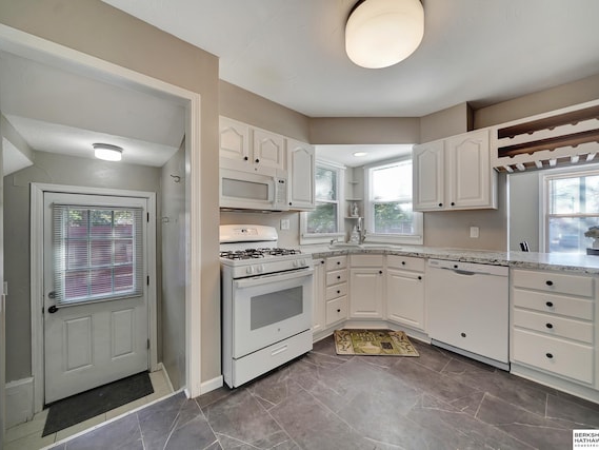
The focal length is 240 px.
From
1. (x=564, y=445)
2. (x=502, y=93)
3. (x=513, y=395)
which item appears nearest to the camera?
(x=564, y=445)

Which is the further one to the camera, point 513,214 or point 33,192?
point 513,214

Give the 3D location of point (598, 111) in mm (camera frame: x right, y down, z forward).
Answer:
(2476, -939, 1853)

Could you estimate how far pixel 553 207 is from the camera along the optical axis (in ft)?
11.0

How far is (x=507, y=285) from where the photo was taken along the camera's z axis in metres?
1.85

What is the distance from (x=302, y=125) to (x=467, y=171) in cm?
188

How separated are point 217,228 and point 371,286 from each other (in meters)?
1.77

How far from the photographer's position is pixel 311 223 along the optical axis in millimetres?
3285

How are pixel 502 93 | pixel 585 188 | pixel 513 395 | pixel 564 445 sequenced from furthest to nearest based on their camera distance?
pixel 585 188 > pixel 502 93 > pixel 513 395 > pixel 564 445

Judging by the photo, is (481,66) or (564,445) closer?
(564,445)

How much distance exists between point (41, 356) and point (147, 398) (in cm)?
103

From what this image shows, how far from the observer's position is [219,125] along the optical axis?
2.05m

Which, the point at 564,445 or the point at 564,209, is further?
the point at 564,209

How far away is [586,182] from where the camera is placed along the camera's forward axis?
3120mm

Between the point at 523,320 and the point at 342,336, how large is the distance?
1.56 metres

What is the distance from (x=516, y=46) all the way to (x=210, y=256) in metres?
2.68

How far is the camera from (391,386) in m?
1.76

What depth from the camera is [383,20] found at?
50.5 inches

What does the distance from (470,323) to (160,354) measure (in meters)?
3.40

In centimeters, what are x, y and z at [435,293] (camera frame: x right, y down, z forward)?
(133, 66, 228)

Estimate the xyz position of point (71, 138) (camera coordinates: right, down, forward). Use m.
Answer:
(-1.79, -0.68, 2.03)

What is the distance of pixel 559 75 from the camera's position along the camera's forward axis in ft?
6.39

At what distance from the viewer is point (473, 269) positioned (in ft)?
6.63
